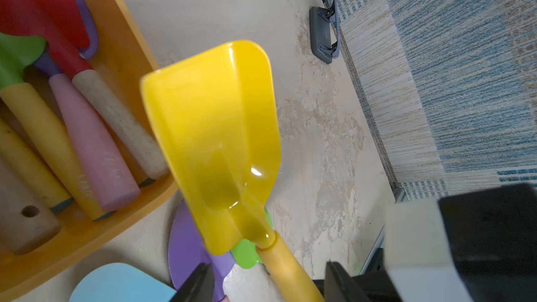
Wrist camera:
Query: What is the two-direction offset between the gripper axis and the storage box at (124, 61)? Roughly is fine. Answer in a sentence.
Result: In the wrist camera view, aligning the jaws with the storage box takes a move of 0.12 m to the left and 0.07 m up.
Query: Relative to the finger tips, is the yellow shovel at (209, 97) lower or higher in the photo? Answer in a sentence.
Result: The yellow shovel at (209, 97) is higher in the photo.
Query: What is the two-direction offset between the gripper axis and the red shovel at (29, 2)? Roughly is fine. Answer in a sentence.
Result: The alignment correction needed for the red shovel at (29, 2) in the tool frame is 0.16 m to the left and 0.11 m up.
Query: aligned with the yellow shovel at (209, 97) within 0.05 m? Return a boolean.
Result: false
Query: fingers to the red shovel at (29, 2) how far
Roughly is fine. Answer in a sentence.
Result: The red shovel at (29, 2) is located 0.23 m from the end effector's fingertips.
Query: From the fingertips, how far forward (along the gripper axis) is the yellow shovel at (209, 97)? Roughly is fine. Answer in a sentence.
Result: The forward offset of the yellow shovel at (209, 97) from the gripper's fingertips along the gripper's pointing direction is 0.03 m.
